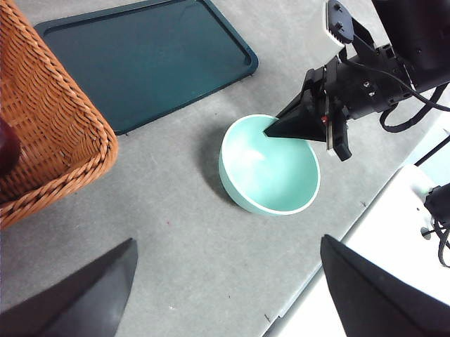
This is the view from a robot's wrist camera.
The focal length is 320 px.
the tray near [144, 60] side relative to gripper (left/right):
left
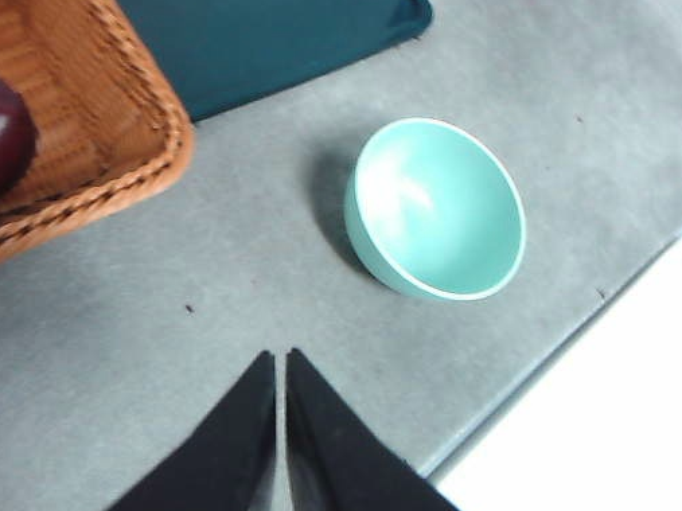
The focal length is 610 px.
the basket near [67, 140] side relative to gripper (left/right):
left
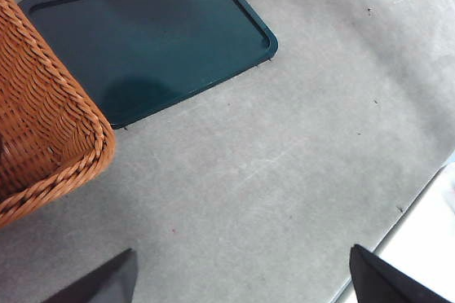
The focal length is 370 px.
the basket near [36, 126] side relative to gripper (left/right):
left
